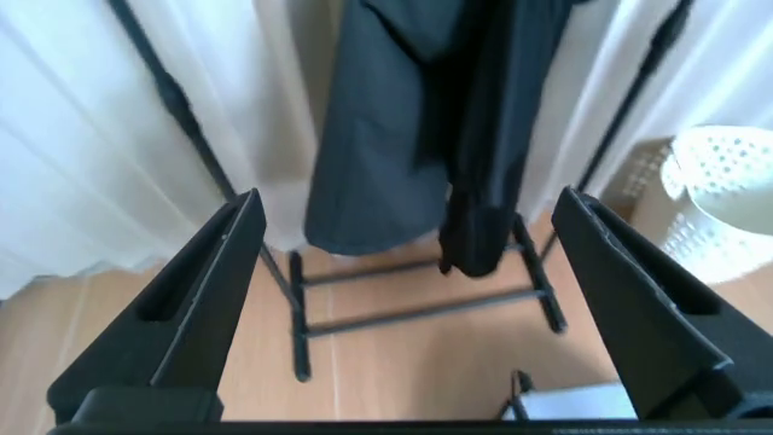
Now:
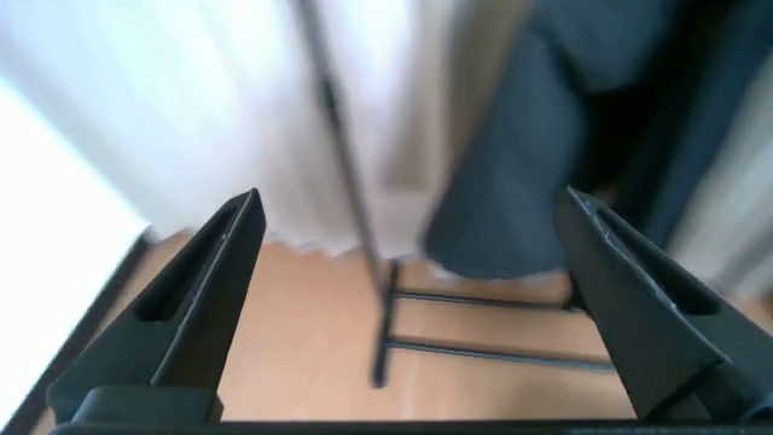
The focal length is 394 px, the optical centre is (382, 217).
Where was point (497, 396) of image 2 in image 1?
[416, 353]
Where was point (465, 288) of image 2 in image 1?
[364, 262]
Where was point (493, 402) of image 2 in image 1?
[415, 360]
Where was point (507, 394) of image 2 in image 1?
[425, 348]
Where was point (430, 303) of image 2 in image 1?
[337, 285]
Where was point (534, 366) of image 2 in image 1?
[442, 316]
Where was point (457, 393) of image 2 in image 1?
[380, 361]
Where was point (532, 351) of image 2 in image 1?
[438, 303]
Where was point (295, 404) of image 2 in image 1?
hidden
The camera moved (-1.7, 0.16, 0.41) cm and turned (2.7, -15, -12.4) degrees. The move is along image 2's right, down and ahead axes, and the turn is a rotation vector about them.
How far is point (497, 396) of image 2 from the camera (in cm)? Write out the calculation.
Match in image 1: (416, 353)
Lens distortion: small
Corrected for the turn = (416, 353) rotated by (-2.7, 15, 12.4) degrees = (490, 397)
Parallax in x = 490 - 497 = -7 px, too small to triangulate
Depth by eye: about 103.7 cm
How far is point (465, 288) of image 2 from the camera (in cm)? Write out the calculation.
Match in image 1: (364, 262)
Lens distortion: small
Corrected for the turn = (364, 262) rotated by (-2.7, 15, 12.4) degrees = (456, 288)
Parallax in x = 456 - 465 = -9 px, too small to triangulate
Depth by eye: about 129.4 cm
